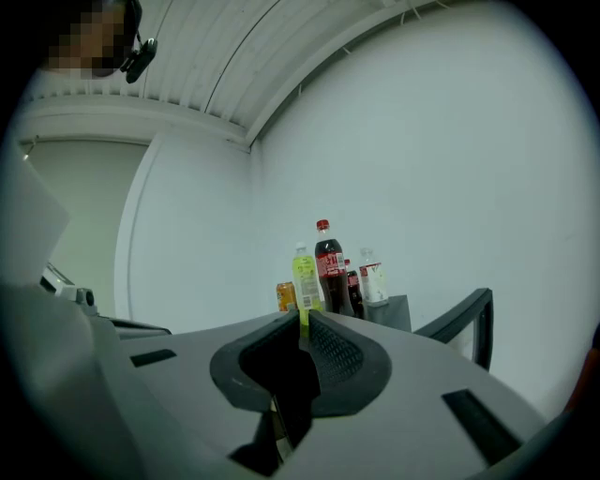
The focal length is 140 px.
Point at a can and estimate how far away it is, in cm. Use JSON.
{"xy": [286, 293], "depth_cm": 44.7}
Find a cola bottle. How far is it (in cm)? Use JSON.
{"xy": [328, 250], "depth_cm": 29.3}
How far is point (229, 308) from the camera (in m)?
0.882
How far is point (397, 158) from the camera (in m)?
0.477
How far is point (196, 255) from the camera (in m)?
0.844
